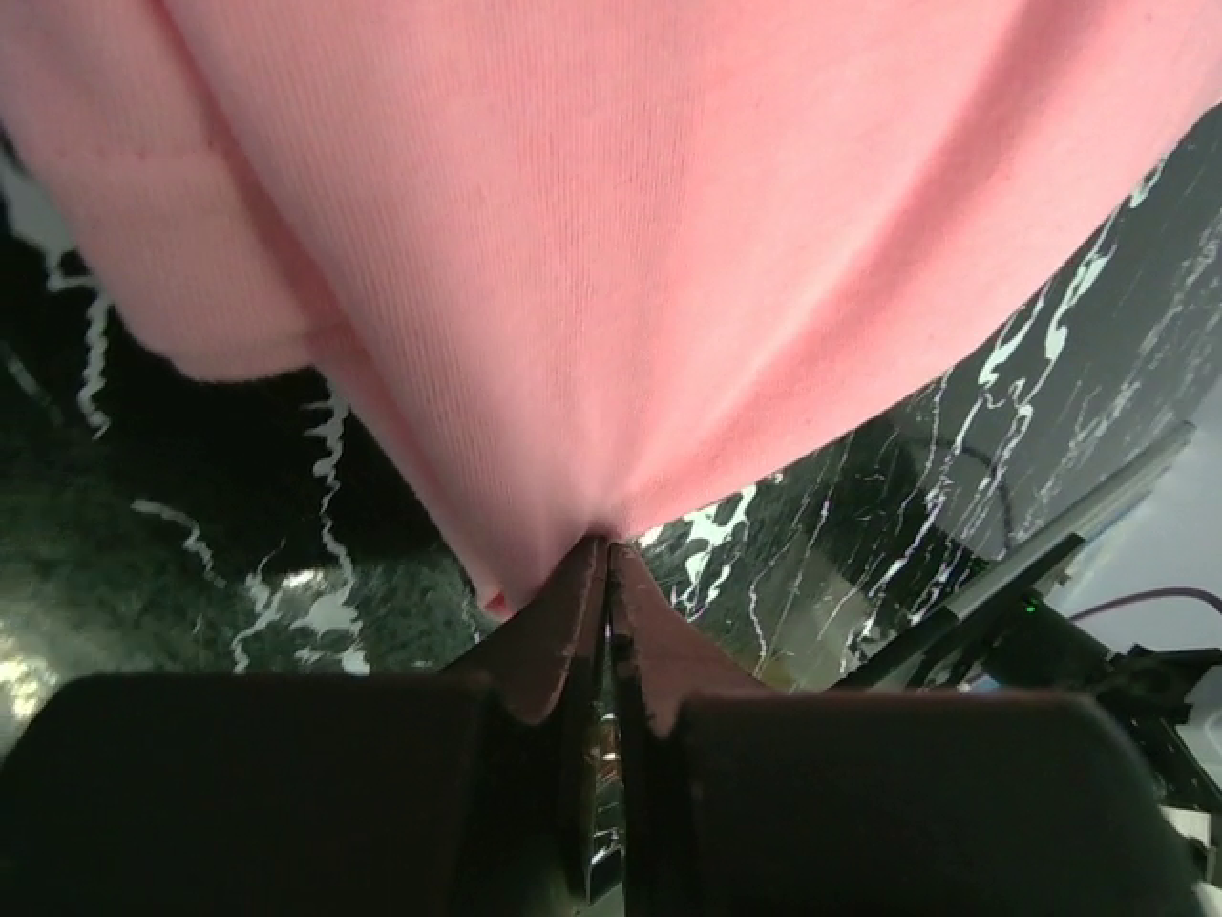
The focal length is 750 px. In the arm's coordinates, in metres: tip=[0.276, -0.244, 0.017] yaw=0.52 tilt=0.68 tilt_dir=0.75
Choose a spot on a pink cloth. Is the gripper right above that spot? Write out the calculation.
Pink cloth: at (608, 253)
Spot straight below the gripper: (583, 541)
Gap right in the picture ≈ 0.004 m
Gap up in the picture ≈ 0.063 m
Picture right, in the arm's axes = (cos(yaw), sin(yaw)) = (cos(0.52), sin(0.52)) = (0.868, 0.497)
Picture up, in the arm's axes = (-sin(yaw), cos(yaw)) = (-0.497, 0.868)
Move = gap right × picture right + gap up × picture up = 0.004 × (0.868, 0.497) + 0.063 × (-0.497, 0.868) = (-0.028, 0.057) m
New position = tip + move = (0.276, -0.244) + (-0.028, 0.057) = (0.248, -0.187) m
Length of the move = √((-0.028)² + 0.057²) = 0.064 m
Lined up (within 0.02 m)? 0.064 ≥ 0.02, so no
